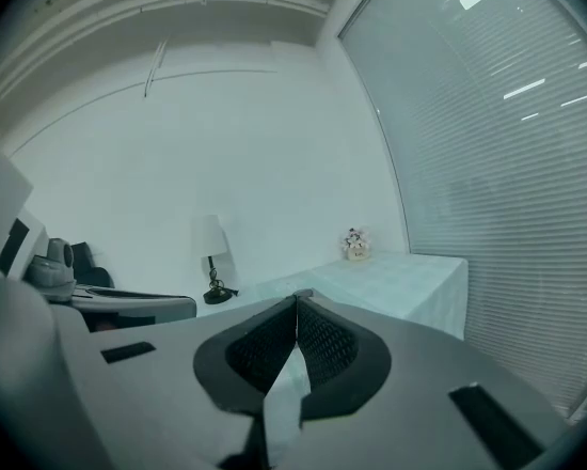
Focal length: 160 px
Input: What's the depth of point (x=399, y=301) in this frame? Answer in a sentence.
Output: The estimated depth of point (x=399, y=301) from the camera is 39.7 centimeters.
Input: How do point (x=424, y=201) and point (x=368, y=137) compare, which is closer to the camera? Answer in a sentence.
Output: From the camera's viewpoint, the closer of point (x=424, y=201) and point (x=368, y=137) is point (x=424, y=201).
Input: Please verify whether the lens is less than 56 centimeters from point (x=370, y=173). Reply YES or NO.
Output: NO.
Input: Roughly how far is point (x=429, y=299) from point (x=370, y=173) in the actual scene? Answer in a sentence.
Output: The distance from point (x=429, y=299) to point (x=370, y=173) is 76.1 centimeters.
